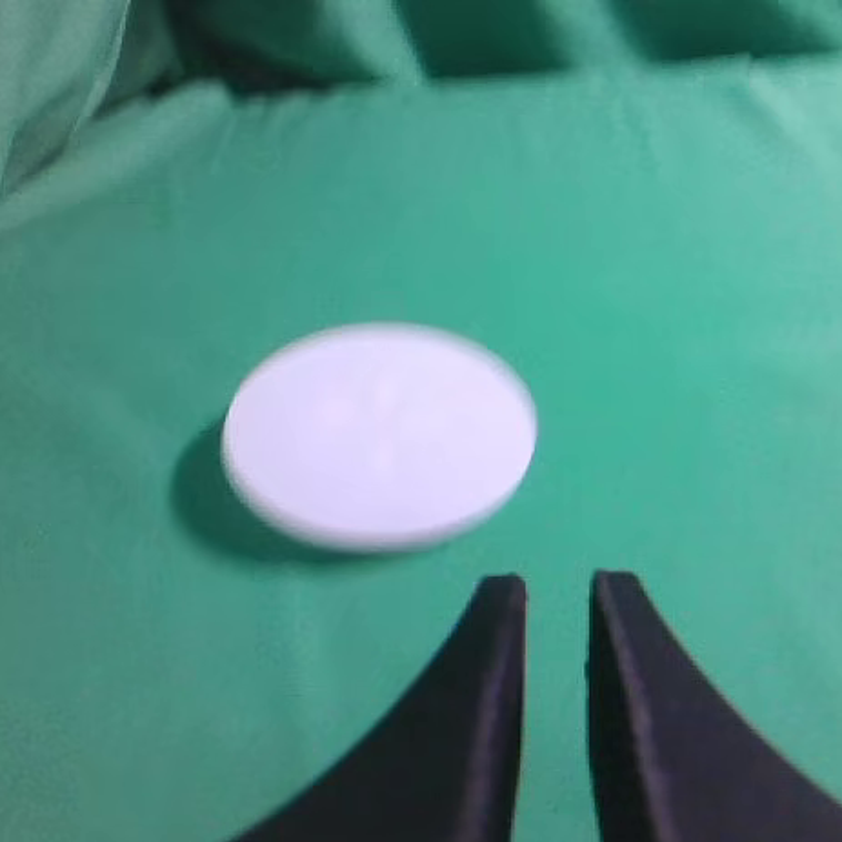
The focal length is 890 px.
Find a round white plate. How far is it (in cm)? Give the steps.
Position in the image: (373, 437)
Opposite edges: (222, 437), (535, 437)
Size in the image = 535 − 222 = 313 px
True size ≈ 11.6 cm
Depth = focal length × true size ÷ size in the image = 890 × 11.6 ÷ 313 = 33.0 cm
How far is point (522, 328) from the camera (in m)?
0.410
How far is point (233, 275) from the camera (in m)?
0.453
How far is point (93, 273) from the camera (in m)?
0.456
